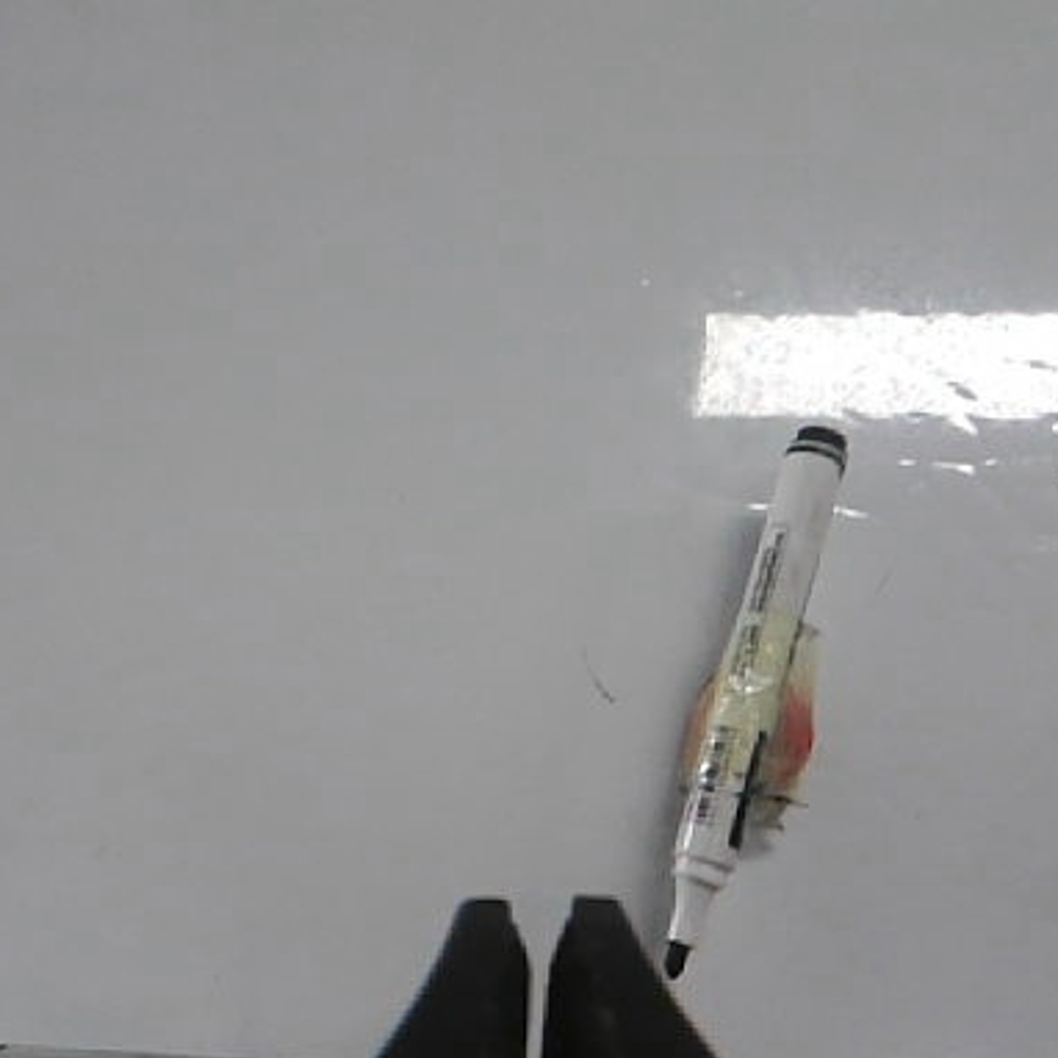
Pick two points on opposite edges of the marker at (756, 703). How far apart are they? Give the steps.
Actual size ~ 1.5 cm
Opposite edges: (715, 693), (780, 710)
Apparent size = sqrt((780 - 715)**2 + (710 - 693)**2) = 67 px
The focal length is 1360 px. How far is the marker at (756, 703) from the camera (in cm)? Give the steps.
Depth = focal length * actual size / apparent size = 1360 * 1.5 / 67 = 30.4 cm
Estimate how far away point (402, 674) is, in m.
0.346
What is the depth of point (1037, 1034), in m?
0.318
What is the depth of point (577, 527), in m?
0.363
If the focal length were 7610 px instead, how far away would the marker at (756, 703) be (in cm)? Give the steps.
Depth = focal length * actual size / apparent size = 7610 * 1.5 / 67 = 170.4 cm
